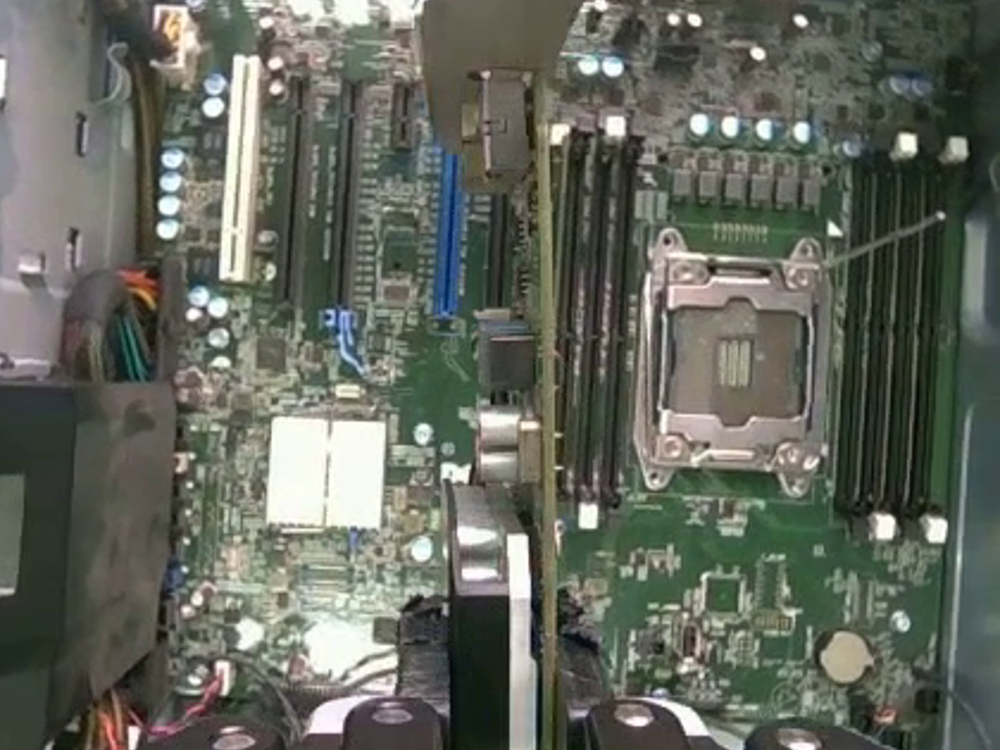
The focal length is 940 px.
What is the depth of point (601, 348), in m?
0.38
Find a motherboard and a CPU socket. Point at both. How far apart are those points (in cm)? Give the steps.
Motherboard: pixel (763, 148), depth ≈ 38.2 cm
CPU socket: pixel (729, 398), depth ≈ 37.7 cm
Offset in the image plane ≈ 10.3 cm
Depth offset = 38.2 - 37.7 = 0.5 cm
Total distance = sqrt(offset in the image plane^2 + depth offset^2) = sqrt(10.3^2 + 0.5^2) = 10.3 cm
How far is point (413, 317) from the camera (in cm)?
38.3
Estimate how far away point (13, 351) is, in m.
0.29
